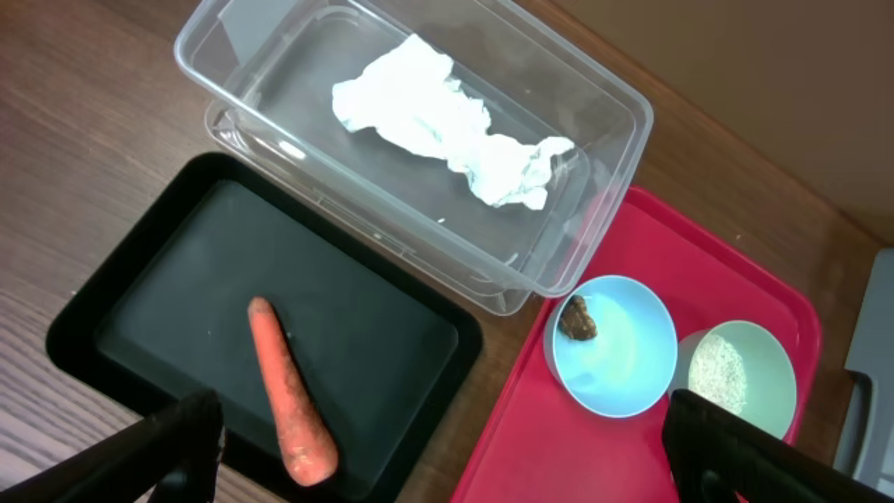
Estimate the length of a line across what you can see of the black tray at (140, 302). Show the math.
Physical size: about 27.8 cm
Edges: (118, 247), (433, 431)
Apparent size = sqrt((433 - 118)^2 + (431 - 247)^2) = 365 px
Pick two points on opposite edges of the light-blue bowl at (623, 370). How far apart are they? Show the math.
Physical size: about 11.9 cm
Edges: (569, 393), (662, 300)
Apparent size = sqrt((662 - 569)^2 + (393 - 300)^2) = 132 px
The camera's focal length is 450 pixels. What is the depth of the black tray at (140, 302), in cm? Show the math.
Distance = focal length * physical size / apparent size = 450 * 27.8 / 365 = 34.3 cm
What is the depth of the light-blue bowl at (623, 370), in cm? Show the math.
Distance = focal length * physical size / apparent size = 450 * 11.9 / 132 = 40.6 cm
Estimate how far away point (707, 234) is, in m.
0.465
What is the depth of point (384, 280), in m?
0.395
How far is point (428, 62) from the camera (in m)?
0.399
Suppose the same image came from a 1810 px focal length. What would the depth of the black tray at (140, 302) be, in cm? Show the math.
Distance = focal length * physical size / apparent size = 1810 * 27.8 / 365 = 137.9 cm
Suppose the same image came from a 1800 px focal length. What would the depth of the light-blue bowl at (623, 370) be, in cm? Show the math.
Distance = focal length * physical size / apparent size = 1800 * 11.9 / 132 = 162.3 cm
